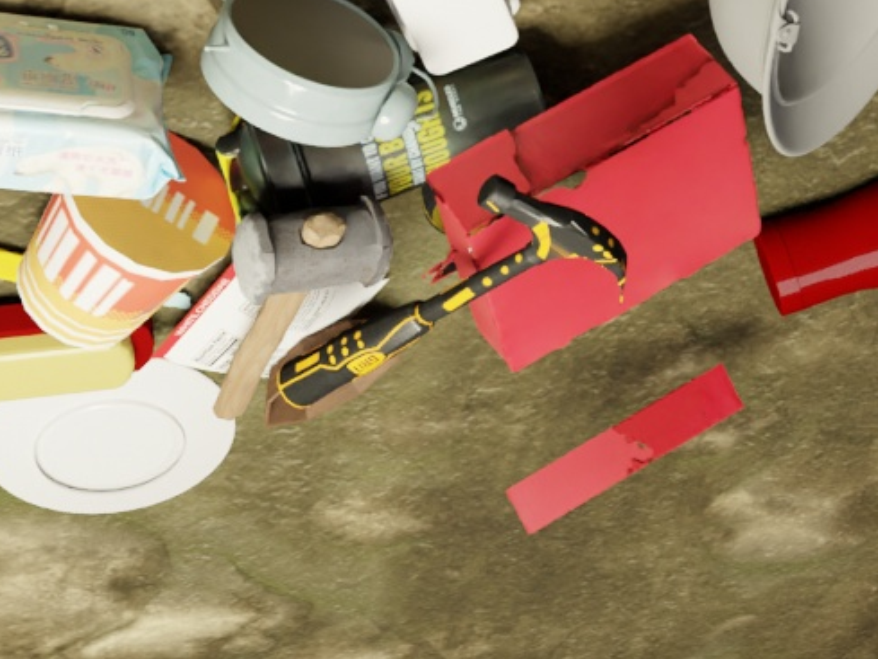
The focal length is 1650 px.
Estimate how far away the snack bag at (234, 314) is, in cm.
126.6
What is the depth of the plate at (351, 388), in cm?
130.2
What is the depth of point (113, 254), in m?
1.08
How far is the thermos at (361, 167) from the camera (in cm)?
112.7
